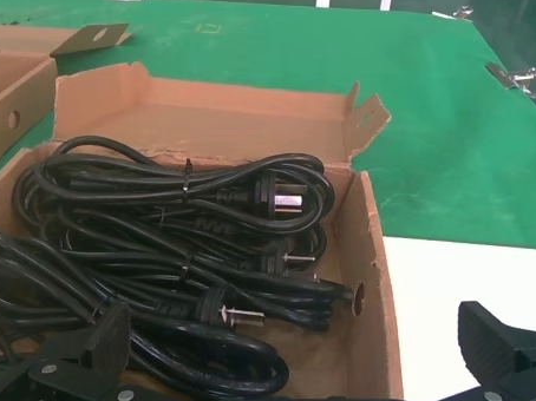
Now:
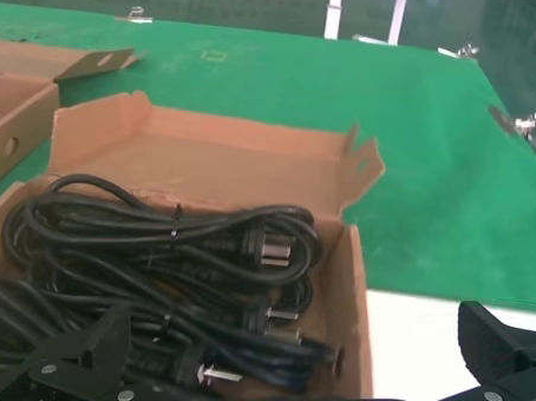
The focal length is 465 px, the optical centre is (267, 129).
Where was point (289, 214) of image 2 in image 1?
[299, 162]
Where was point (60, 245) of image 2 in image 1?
[73, 205]
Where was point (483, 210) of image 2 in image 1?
[488, 159]
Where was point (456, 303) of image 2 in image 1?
[467, 245]
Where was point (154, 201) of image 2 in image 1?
[162, 159]
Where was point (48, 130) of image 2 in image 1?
[49, 105]
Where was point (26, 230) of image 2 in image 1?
[37, 193]
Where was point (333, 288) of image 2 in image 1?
[346, 234]
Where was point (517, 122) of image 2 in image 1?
[516, 76]
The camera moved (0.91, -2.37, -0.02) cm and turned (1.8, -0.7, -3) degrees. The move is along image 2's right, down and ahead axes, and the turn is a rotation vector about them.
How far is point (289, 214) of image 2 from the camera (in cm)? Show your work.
In image 1: (299, 162)
Lens distortion: small
With the camera's turn undone = (299, 162) rotated by (-1.8, 0.7, 3) degrees = (303, 179)
Parallax in y = 179 - 214 = -35 px
Pixels from centre = 179 - 129 = 50 px
Depth = (focal length * move down - pixels from centre * move ahead) / parallax = (465 * (-2.37) - 50 * (-0.02)) / (-35) = (-1102.05 - (-1)) / (-35) = -1101.05 / (-35) = 31.5 cm
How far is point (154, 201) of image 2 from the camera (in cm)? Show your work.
In image 1: (162, 159)
Lens distortion: small
With the camera's turn undone = (162, 159) rotated by (-1.8, 0.7, 3) degrees = (166, 168)
Parallax in y = 168 - 201 = -33 px
Pixels from centre = 168 - 129 = 39 px
Depth = (focal length * move down - pixels from centre * move ahead) / parallax = (465 * (-2.37) - 39 * (-0.02)) / (-33) = (-1102.05 - (-0.78)) / (-33) = -1101.27 / (-33) = 33.4 cm
